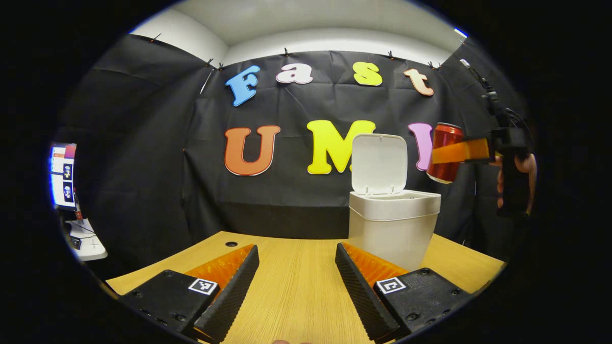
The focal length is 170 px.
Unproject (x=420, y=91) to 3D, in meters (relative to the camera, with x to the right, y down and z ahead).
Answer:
(0.724, -0.582, 0.712)

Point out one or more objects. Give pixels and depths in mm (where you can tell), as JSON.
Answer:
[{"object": "light wooden tabletop", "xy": [291, 287], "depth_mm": 303}, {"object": "lit monitor", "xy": [62, 175]}, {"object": "can", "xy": [444, 172]}]

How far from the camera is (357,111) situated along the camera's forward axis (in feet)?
2.487

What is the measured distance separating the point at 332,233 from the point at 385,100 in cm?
82.9

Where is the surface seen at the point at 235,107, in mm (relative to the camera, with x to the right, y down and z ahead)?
(-390, -414, 790)

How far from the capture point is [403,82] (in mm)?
721

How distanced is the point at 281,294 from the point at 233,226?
0.517 metres

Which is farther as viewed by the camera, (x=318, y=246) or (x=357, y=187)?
(x=318, y=246)

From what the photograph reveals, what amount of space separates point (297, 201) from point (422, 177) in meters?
0.662

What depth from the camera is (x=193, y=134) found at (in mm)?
719

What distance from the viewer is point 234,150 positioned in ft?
2.474

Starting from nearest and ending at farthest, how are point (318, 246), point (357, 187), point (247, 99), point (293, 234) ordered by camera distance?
1. point (357, 187)
2. point (318, 246)
3. point (293, 234)
4. point (247, 99)

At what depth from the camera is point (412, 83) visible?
2.345 ft

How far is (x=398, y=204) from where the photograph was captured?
253 mm

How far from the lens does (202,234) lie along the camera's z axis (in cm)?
69.6

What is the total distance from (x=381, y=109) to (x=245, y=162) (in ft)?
2.522

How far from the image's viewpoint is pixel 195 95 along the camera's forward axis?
73.2cm
